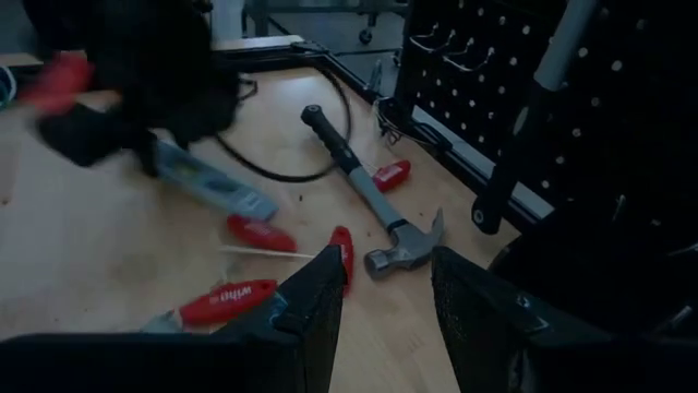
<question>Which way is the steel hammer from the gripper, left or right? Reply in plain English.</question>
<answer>With respect to the fingers, the steel hammer is located on the right.</answer>
